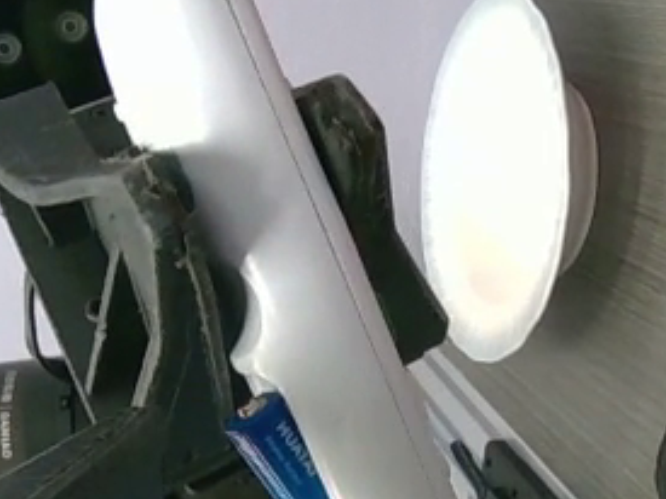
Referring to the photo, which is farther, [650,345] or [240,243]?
[650,345]

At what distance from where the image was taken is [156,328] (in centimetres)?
14.7

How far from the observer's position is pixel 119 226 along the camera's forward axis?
15.5 cm

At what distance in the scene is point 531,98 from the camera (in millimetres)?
511

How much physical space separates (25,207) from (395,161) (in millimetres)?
530

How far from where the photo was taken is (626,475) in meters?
0.446

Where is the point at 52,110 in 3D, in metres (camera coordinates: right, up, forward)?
(-0.063, 0.031, 0.224)

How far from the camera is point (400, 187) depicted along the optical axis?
29.12 inches

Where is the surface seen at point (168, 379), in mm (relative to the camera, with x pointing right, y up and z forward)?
(-26, -21, 155)

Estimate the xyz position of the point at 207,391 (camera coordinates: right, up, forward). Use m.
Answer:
(-0.021, -0.024, 0.164)

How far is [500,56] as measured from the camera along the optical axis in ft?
1.741

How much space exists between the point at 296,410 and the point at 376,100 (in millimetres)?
587

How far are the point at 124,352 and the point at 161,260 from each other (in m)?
0.060

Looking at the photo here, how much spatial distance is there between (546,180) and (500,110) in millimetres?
62

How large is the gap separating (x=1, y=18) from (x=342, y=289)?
0.160m

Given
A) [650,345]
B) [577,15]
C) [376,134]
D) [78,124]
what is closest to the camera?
[376,134]

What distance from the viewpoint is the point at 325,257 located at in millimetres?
138

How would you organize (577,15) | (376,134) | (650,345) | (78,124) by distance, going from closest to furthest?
(376,134) → (78,124) → (650,345) → (577,15)

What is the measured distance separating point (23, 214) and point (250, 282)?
0.095 metres

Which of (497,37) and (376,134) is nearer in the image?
(376,134)

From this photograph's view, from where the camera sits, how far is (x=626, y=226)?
45.5 centimetres

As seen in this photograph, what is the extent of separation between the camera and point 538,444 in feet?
1.762

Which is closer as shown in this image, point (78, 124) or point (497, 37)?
point (78, 124)
